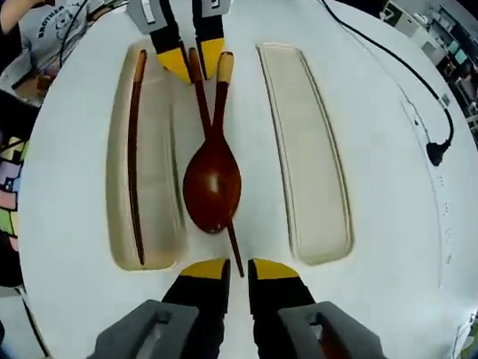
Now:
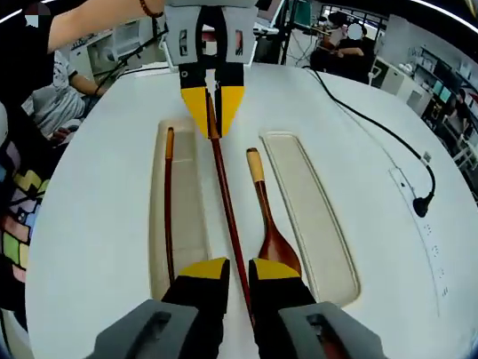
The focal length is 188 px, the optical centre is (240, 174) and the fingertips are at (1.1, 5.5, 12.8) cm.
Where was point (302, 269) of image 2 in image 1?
[284, 208]
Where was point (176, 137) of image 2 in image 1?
[148, 59]
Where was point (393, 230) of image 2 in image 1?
[401, 172]
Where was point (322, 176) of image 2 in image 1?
[322, 89]
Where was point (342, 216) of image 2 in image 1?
[344, 142]
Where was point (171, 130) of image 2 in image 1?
[143, 52]
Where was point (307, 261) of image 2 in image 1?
[291, 199]
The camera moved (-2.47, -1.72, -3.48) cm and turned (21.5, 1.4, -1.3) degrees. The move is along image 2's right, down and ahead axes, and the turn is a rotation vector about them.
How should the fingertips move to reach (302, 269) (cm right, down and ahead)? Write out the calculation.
In image 1: (284, 208)
Lens distortion: too large to triangulate
Depth by eye ≈ 15.3 cm
Right of the camera ≈ 5.8 cm
Down from the camera ≈ 8.9 cm
From the fingertips = (right, down, depth) - fingertips = (5.8, 8.9, 15.3) - (1.1, 5.5, 12.8) = (4.7, 3.4, 2.5) cm
Would the fingertips close on that exact spot? no
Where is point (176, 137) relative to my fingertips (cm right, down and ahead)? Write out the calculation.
In image 1: (148, 59)
Lens distortion: too large to triangulate
Depth by eye ≈ 24.9 cm
Right of the camera ≈ -9.0 cm
Down from the camera ≈ -5.3 cm
From the fingertips = (right, down, depth) - fingertips = (-9.0, -5.3, 24.9) - (1.1, 5.5, 12.8) = (-10.1, -10.8, 12.1) cm
Would the fingertips close on that exact spot? no
